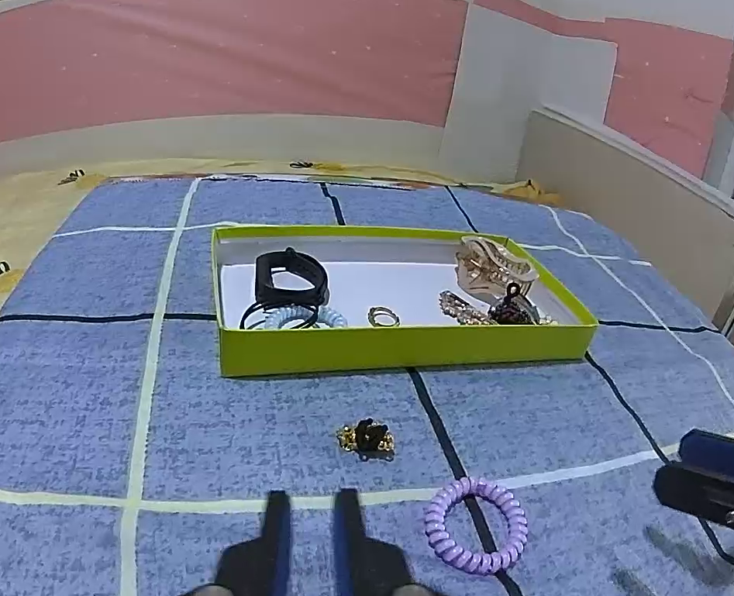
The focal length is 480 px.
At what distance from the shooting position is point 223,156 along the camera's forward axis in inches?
57.46

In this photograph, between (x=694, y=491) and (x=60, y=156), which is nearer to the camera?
(x=694, y=491)

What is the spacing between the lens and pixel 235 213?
0.472 metres

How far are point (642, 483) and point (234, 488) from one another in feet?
0.793

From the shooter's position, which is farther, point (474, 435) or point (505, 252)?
point (505, 252)

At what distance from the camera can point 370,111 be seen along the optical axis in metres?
1.483

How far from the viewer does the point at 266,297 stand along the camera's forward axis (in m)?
0.332

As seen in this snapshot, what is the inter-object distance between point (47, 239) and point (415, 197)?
0.890 m

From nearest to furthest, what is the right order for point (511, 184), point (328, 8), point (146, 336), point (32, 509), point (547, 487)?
point (32, 509) → point (547, 487) → point (146, 336) → point (328, 8) → point (511, 184)

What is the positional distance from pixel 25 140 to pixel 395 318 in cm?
153.8

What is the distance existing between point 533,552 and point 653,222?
1.134m

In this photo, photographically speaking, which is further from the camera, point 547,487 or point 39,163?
point 39,163

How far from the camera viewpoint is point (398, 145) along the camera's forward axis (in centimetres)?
156.1

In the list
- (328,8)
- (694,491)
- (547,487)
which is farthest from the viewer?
(328,8)

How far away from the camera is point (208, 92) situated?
52.64 inches

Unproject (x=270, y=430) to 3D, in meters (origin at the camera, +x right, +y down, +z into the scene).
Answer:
(-0.050, 0.068, 0.236)

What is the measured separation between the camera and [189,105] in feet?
4.402

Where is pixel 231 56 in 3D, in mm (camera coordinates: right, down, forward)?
(-385, -759, 1295)

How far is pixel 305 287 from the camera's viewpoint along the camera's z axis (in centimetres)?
36.8

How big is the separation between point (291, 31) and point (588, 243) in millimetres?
1132

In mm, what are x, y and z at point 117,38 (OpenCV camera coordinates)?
(-715, -838, 1163)

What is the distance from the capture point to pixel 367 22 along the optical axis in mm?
1322

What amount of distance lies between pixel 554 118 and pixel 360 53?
2.145 feet
